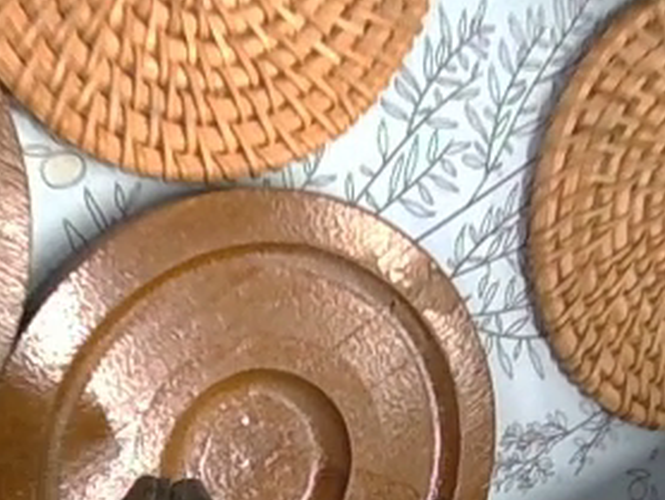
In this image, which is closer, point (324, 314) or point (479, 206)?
point (324, 314)

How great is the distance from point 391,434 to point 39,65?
3.93 inches

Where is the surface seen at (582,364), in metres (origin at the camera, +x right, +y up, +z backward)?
(0.056, -0.027, -0.221)

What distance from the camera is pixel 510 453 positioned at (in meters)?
0.220

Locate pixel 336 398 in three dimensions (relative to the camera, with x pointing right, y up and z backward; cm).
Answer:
(0.1, -3.0, -18.7)

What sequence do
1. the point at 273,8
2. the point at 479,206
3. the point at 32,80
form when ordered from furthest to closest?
1. the point at 479,206
2. the point at 273,8
3. the point at 32,80

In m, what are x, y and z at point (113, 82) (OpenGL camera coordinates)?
(-0.038, 0.029, -0.163)

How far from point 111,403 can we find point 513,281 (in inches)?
3.82

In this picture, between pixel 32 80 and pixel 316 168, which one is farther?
pixel 316 168

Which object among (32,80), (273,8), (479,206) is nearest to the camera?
(32,80)

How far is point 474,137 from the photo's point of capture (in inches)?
8.21

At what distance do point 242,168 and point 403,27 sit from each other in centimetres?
4.4

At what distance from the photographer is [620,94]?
22.0cm

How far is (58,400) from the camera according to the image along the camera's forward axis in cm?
15.8

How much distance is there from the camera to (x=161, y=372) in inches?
6.72

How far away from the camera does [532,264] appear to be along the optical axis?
215 mm

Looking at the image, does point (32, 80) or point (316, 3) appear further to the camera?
point (316, 3)

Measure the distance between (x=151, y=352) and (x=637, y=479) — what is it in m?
0.135

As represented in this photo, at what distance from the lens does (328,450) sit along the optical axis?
19.1 cm

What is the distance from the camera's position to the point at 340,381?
7.42 inches

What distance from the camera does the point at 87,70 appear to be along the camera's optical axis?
161 mm

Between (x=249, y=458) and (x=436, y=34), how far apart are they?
0.094 metres

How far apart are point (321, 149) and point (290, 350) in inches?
1.60
